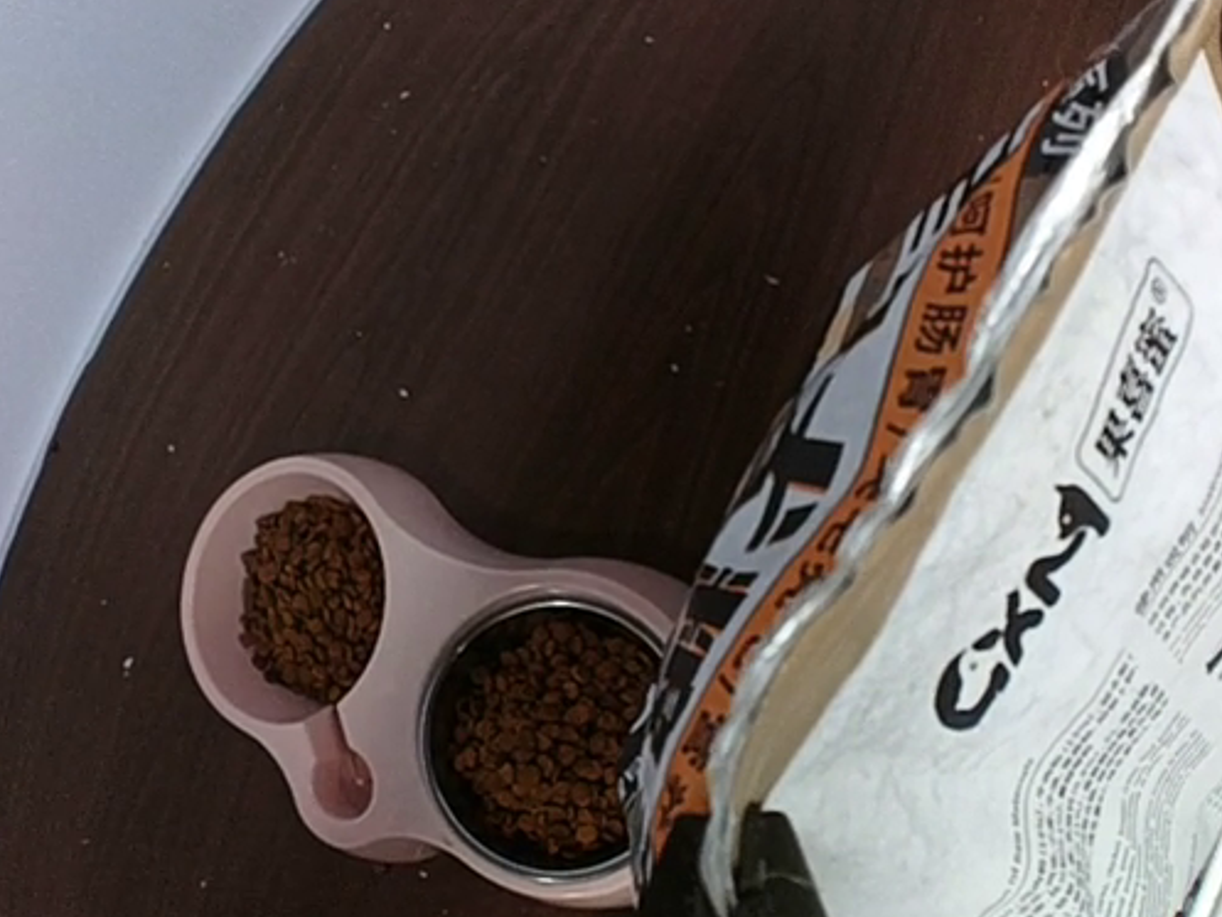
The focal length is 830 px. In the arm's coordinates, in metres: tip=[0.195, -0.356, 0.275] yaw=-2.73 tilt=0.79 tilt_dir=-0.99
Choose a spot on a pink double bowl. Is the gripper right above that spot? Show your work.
Pink double bowl: pixel (365, 765)
Spot straight below the gripper: (727, 852)
Error right in the picture ≈ -0.204 m
Error up in the picture ≈ -0.017 m, ignoring height (the point only appears above the landing spot because of the viewpoint)
Picture right, in the arm's axes = (cos(yaw), sin(yaw)) = (cos(-2.73), sin(-2.73)) = (-0.916, -0.400)
Picture up, in the arm's axes = (-sin(yaw), cos(yaw)) = (0.400, -0.916)
Move = error right * picture right + error up * picture up = -0.204 * (-0.916, -0.400) + (-0.017) * (0.400, -0.916) = (0.180, 0.097) m
New position = tip + move = (0.195, -0.356) + (0.180, 0.097) = (0.375, -0.259) m
Distance to move = sqrt(0.180^2 + 0.097^2) = 0.204 m
Lined up (within 0.02 m)? 0.204 >= 0.02, so no
